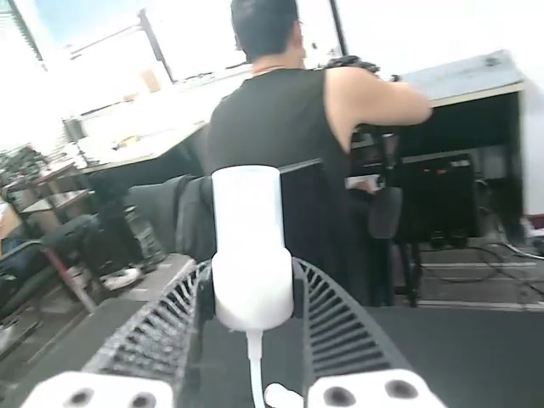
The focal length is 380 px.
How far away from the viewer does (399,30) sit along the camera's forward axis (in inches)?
63.52

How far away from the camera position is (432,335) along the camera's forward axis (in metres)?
0.469

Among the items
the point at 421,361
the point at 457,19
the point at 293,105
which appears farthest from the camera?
the point at 457,19

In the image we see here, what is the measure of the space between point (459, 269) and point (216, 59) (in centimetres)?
173.4

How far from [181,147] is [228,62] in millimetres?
579

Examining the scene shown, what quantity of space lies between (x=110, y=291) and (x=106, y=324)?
151.5 centimetres

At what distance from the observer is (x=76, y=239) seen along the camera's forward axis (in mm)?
2152

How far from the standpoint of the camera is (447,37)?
1.555m

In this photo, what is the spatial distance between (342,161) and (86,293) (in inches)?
74.30

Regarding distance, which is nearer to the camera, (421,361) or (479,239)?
(421,361)

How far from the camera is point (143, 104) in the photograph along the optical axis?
268.5 centimetres

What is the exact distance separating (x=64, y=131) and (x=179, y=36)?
1.229 metres

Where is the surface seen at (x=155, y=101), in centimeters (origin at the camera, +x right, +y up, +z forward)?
(-75.9, 66.5, 264.2)

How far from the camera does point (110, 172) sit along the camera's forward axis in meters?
2.339

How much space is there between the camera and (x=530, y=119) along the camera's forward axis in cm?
150.8

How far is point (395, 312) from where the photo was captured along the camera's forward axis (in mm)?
515

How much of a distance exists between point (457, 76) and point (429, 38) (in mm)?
241

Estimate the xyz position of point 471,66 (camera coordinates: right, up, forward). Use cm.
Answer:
(78.9, 51.2, 150.0)

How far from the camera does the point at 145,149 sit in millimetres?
2294

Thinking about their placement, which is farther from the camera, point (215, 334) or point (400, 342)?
point (215, 334)

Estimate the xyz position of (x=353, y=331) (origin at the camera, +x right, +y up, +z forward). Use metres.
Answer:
(0.021, -0.032, 0.094)

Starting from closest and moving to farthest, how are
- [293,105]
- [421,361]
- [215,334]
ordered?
1. [421,361]
2. [215,334]
3. [293,105]

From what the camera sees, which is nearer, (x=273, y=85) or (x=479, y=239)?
(x=273, y=85)
